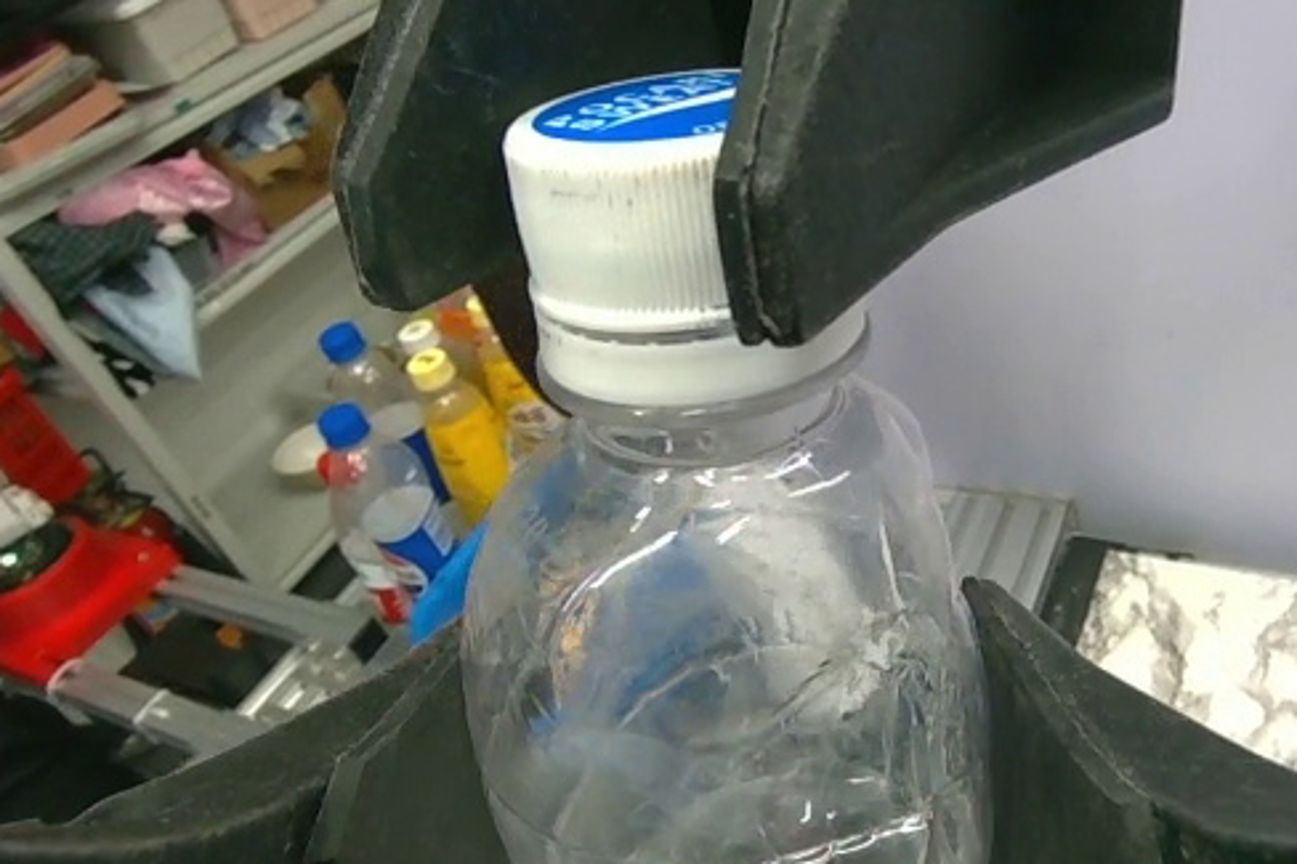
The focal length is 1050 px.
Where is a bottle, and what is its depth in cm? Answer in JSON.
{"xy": [745, 540], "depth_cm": 9.4}
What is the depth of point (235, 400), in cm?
225.3
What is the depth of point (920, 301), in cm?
73.2
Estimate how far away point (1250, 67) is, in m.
0.54
